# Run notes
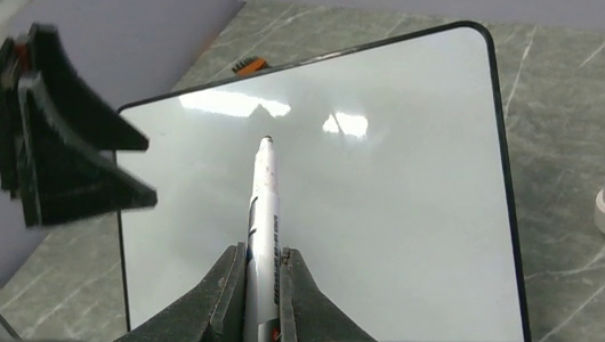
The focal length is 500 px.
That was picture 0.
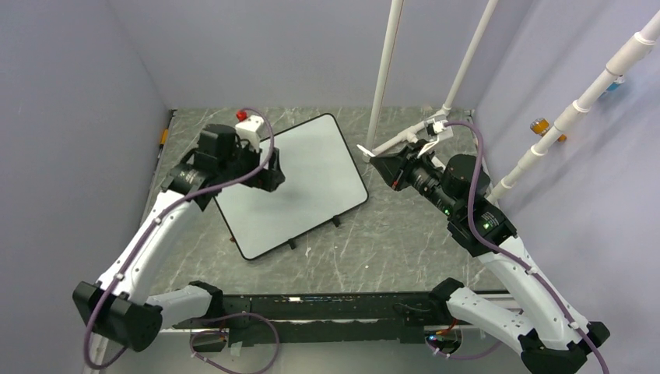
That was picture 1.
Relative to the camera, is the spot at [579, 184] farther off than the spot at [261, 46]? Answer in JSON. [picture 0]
{"value": false}
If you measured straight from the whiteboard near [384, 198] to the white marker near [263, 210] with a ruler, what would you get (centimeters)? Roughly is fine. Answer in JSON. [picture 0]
{"value_cm": 31}
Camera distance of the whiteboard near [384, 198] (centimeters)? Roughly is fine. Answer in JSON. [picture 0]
{"value_cm": 44}
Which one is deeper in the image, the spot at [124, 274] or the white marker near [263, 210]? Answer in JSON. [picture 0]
{"value": "spot at [124, 274]"}
